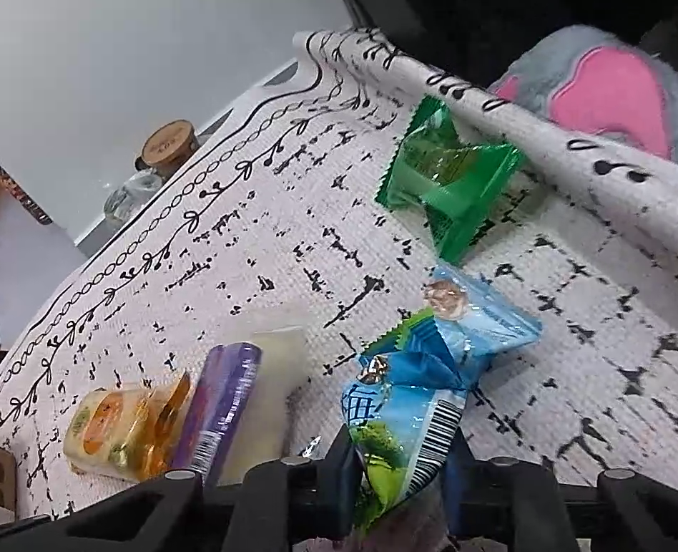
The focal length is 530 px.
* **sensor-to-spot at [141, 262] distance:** 0.319m
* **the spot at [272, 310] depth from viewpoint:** 0.246m
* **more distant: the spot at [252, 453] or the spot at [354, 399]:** The spot at [252, 453]
